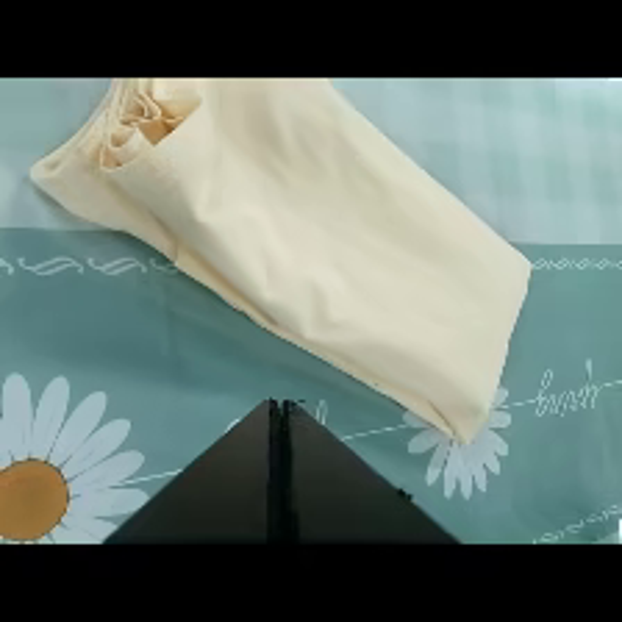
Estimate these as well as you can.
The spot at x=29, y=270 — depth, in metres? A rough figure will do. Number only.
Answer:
0.33
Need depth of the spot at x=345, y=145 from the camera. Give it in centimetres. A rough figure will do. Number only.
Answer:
46
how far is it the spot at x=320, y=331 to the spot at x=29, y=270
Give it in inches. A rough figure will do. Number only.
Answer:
7
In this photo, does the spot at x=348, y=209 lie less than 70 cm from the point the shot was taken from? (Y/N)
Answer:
Y
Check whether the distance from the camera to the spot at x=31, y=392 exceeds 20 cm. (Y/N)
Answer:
Y
